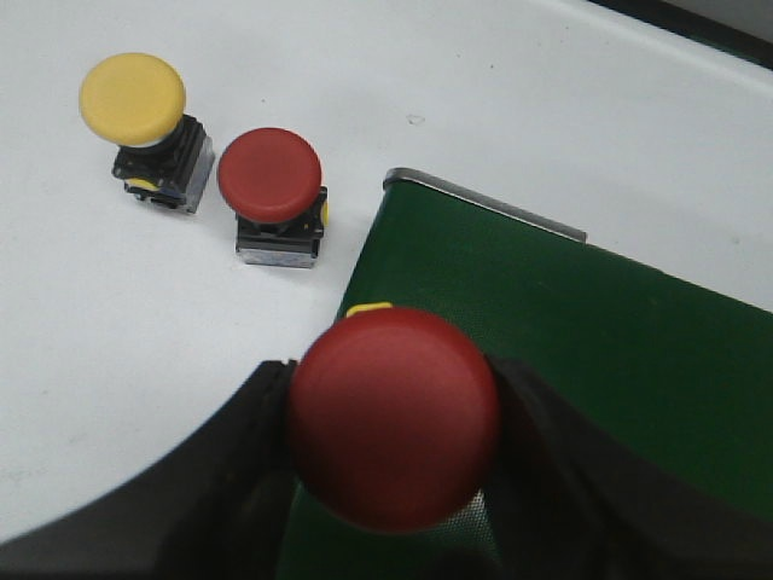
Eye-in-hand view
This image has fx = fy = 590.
Estimate the yellow button at column 133, row 93's real width, not how big it looks in the image.
A. 2 centimeters
B. 7 centimeters
C. 1 centimeter
D. 4 centimeters
Answer: D
I'd like to know the width of the red button at column 269, row 172.
A. 4 centimeters
B. 2 centimeters
Answer: A
please estimate depth for the yellow button at column 133, row 93
A. 34 centimeters
B. 10 centimeters
C. 22 centimeters
D. 15 centimeters
Answer: C
Depth reading at the red button at column 269, row 172?
A. 22 centimeters
B. 6 centimeters
C. 3 centimeters
D. 11 centimeters
Answer: A
